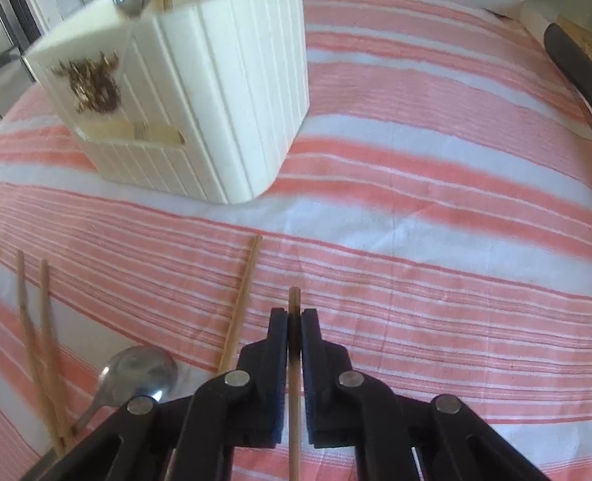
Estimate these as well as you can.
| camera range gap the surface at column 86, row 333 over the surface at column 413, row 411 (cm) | 8.8 |
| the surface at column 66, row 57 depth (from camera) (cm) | 10.5 |
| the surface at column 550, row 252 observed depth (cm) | 15.8 |
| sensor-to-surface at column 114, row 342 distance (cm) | 15.3 |
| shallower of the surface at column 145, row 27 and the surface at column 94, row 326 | surface at column 145, row 27 |
